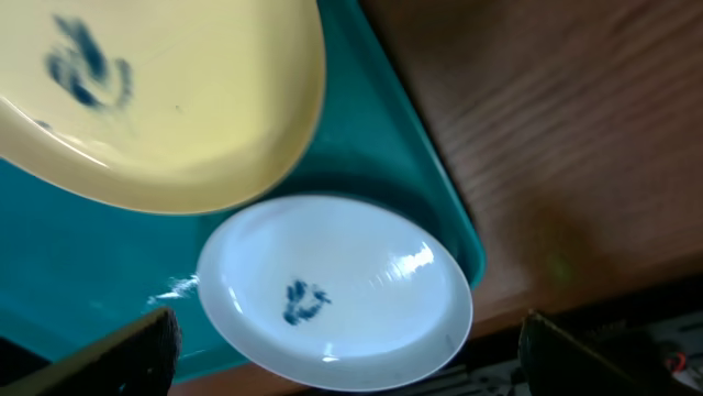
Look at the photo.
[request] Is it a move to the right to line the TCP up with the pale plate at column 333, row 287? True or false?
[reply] False
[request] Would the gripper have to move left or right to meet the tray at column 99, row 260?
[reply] left
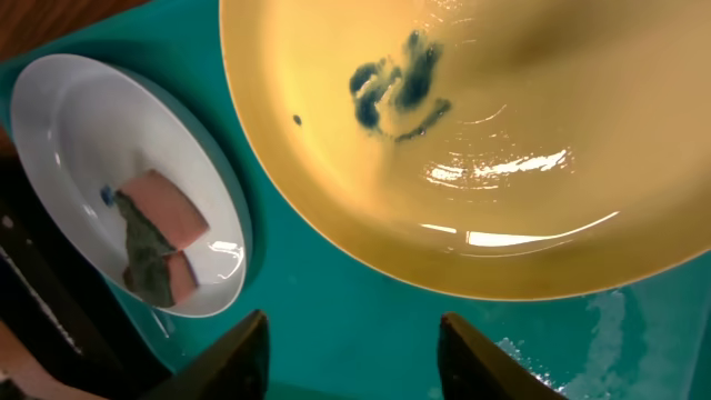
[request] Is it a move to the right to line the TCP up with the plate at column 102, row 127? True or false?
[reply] False
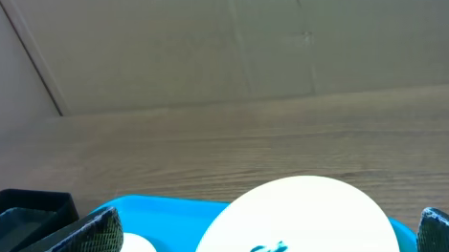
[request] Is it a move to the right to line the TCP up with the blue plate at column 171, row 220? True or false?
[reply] False
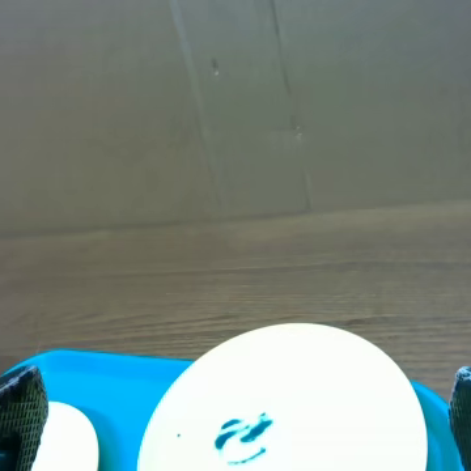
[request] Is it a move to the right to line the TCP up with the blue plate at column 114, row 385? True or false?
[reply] False
